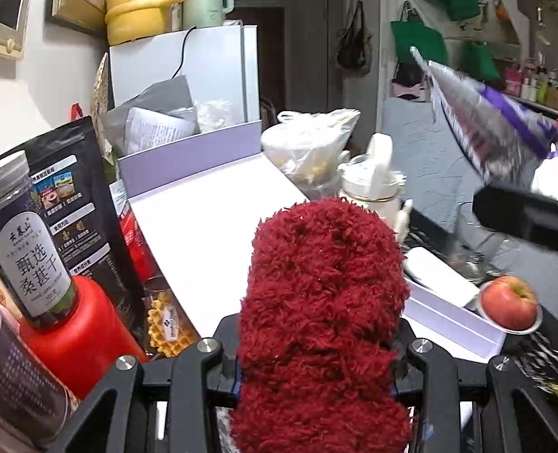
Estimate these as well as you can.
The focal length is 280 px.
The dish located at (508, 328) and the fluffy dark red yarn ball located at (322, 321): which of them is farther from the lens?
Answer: Probably the dish.
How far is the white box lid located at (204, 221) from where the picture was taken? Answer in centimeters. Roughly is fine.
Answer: That's 34 centimeters.
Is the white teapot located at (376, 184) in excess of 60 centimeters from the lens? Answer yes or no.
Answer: no
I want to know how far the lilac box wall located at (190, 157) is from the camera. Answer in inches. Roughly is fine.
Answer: Around 14 inches.
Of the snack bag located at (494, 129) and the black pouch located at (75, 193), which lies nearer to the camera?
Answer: Closer: the snack bag
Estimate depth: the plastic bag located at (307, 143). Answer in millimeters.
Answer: The depth is 426 millimeters.
